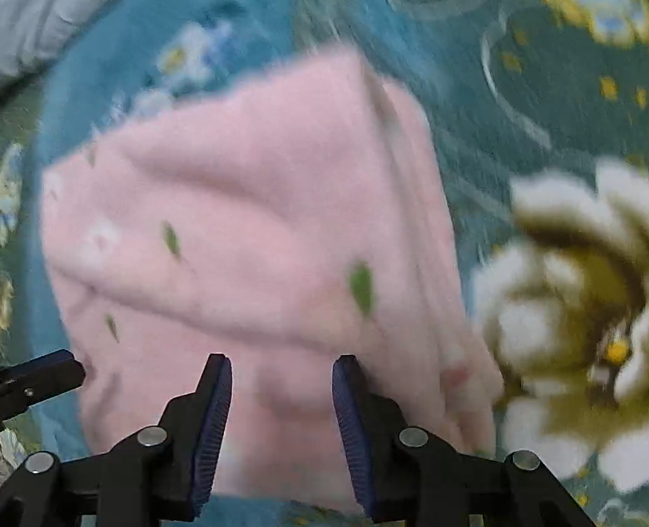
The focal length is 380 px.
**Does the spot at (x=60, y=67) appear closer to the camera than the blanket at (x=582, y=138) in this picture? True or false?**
false

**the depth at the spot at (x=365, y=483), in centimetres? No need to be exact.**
7 cm

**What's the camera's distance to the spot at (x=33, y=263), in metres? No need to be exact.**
0.45 m

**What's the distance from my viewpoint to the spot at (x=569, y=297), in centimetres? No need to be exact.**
16 cm

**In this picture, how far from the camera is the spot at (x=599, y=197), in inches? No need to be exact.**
6 in

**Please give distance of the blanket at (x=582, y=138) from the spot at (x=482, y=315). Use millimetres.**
106 mm

